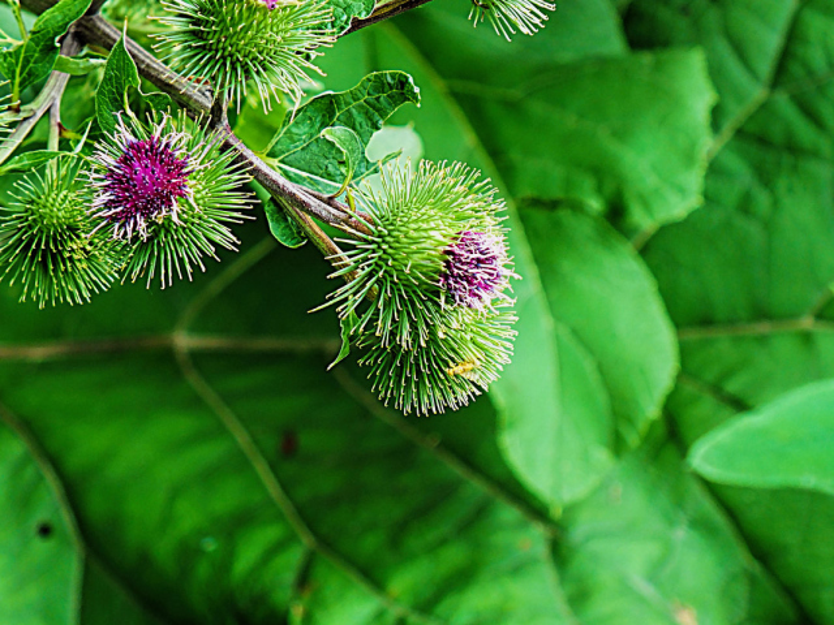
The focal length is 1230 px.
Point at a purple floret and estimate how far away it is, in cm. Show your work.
Location: (143, 185)
Edge pixels: (115, 231), (171, 147)
Apparent size = sqrt((171 - 115)^2 + (231 - 147)^2) = 101 px
True size ≈ 1.9 cm
Depth = focal length * true size / apparent size = 1230 * 1.9 / 101 = 23.1 cm
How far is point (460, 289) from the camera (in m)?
0.234
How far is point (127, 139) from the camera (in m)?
0.228
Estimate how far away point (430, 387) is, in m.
0.247
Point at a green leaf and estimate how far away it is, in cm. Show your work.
Location: (345, 115)
Edge pixels: (278, 163), (411, 78)
Apparent size = sqrt((411 - 278)^2 + (163 - 78)^2) = 158 px
True size ≈ 3.1 cm
Depth = focal length * true size / apparent size = 1230 * 3.1 / 158 = 24.1 cm
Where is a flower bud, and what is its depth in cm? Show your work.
Location: (166, 195)
Edge pixels: (129, 115), (201, 270)
Apparent size = sqrt((201 - 129)^2 + (270 - 115)^2) = 171 px
True size ≈ 3.2 cm
Depth = focal length * true size / apparent size = 1230 * 3.2 / 171 = 23.0 cm
